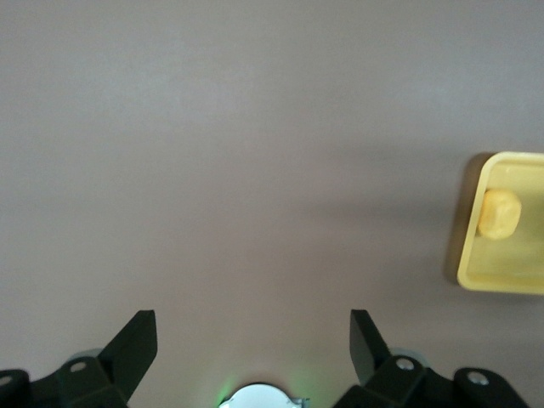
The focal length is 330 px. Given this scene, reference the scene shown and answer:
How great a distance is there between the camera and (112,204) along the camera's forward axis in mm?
631

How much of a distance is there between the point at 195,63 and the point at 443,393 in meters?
0.581

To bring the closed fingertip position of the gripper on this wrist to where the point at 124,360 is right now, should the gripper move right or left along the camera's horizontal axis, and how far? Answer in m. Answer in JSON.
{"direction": "left", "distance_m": 0.045}

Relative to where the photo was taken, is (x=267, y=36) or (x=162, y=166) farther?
(x=162, y=166)

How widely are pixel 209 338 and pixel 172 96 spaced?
492mm

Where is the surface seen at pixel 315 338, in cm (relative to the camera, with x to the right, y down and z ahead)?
(8.6, 27.5, 68.8)

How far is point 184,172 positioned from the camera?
60.8cm

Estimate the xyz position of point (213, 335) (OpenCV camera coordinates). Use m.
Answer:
(-0.129, 0.271, 0.696)

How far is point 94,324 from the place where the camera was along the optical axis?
0.703 metres

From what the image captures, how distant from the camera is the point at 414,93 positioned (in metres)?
0.557

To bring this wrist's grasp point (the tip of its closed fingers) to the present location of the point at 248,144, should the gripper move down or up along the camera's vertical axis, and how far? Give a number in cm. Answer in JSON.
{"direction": "up", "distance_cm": 17.4}

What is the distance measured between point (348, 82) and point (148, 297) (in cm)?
57.1

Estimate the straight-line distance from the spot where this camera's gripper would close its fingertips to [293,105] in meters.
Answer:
0.473

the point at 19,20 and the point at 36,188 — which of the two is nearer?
the point at 19,20

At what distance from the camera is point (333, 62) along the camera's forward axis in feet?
1.804

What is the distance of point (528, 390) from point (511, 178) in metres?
0.468

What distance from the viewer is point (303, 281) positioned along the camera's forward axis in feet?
2.151

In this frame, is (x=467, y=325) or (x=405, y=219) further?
(x=467, y=325)

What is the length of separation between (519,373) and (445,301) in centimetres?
23.8

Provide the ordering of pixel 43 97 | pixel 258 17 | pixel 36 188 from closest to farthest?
pixel 258 17 → pixel 43 97 → pixel 36 188

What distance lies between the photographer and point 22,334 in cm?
71.7

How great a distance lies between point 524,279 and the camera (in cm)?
63.3

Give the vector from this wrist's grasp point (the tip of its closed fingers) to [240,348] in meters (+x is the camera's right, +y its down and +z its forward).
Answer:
(-0.063, 0.240, 0.538)

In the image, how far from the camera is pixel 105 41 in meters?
0.555

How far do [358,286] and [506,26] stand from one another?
19.99 inches

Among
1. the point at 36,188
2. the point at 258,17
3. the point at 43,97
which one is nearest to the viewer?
the point at 258,17

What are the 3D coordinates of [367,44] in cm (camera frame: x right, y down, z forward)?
(15.4, -26.9, 54.1)
